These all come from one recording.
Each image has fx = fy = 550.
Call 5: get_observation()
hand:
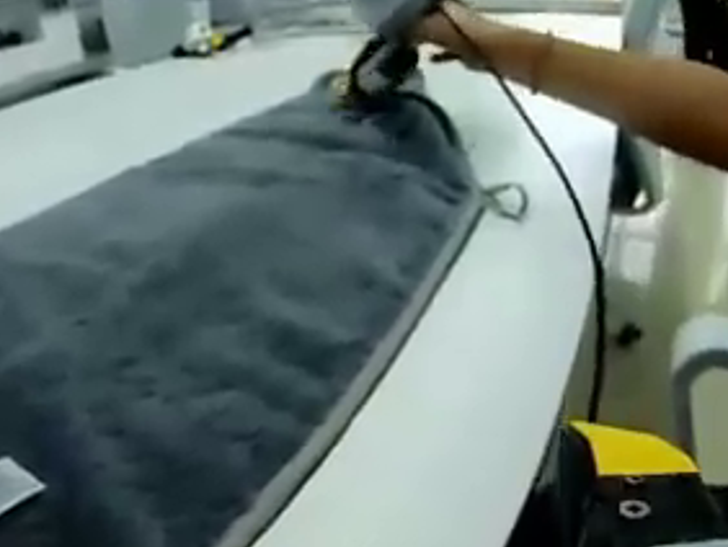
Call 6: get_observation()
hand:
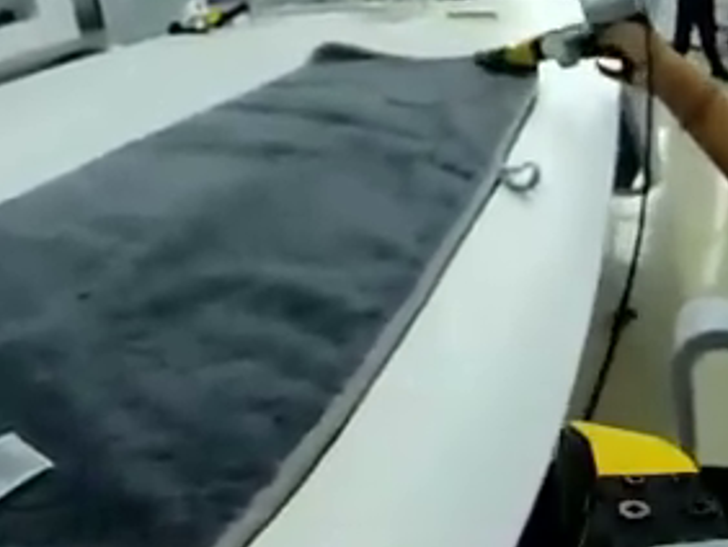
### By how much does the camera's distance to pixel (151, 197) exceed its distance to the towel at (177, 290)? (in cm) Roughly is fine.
10

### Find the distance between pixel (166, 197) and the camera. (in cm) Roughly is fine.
36

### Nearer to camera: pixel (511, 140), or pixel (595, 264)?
pixel (595, 264)

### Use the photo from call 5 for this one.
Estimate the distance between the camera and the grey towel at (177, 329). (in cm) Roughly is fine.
26

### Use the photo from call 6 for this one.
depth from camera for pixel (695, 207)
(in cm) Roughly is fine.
200

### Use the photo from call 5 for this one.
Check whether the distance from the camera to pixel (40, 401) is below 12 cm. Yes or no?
no

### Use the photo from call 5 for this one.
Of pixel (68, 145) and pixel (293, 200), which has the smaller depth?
pixel (293, 200)

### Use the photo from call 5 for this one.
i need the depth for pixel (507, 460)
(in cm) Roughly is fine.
19

